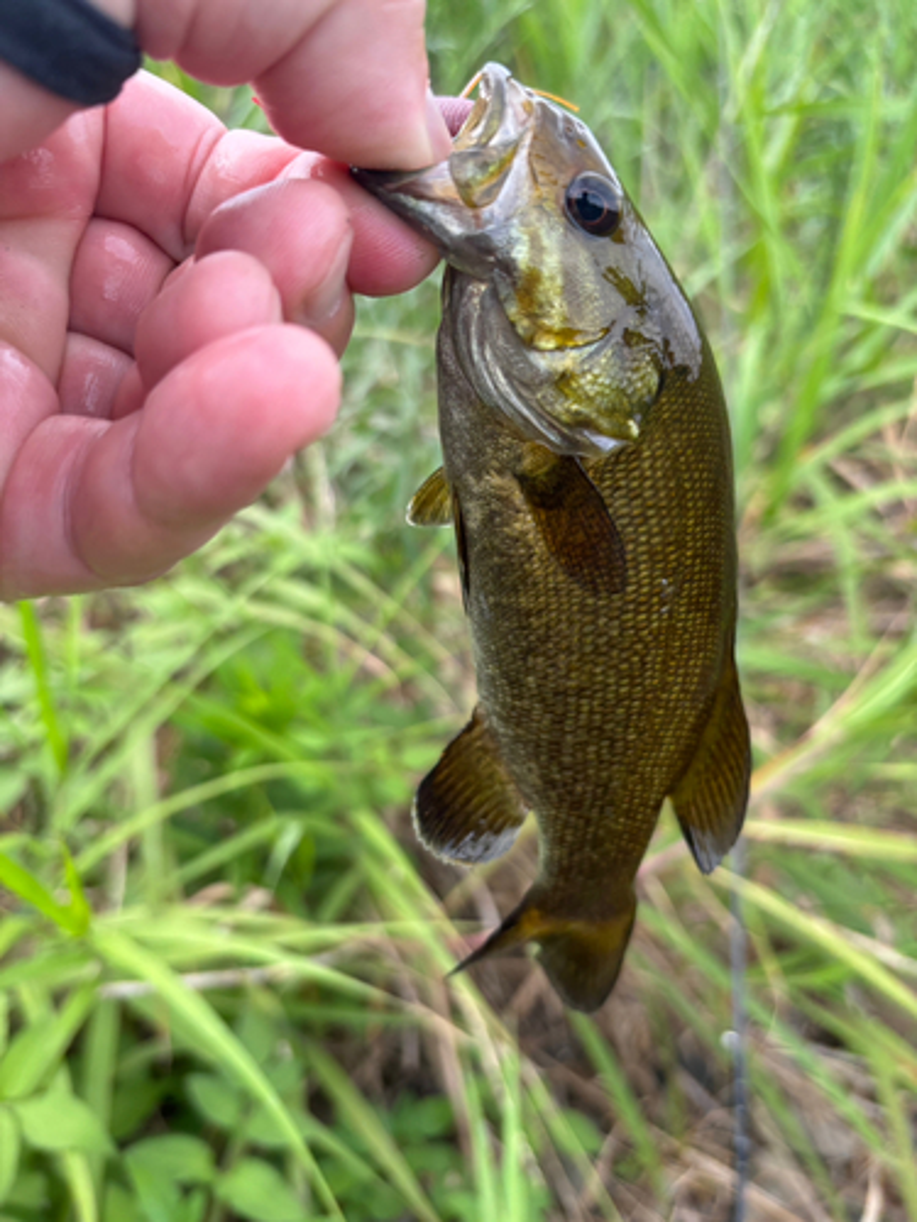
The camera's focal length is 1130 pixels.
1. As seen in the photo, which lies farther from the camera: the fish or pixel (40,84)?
The fish
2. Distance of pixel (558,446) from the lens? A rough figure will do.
17 centimeters
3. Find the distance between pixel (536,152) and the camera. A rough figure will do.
16 centimeters
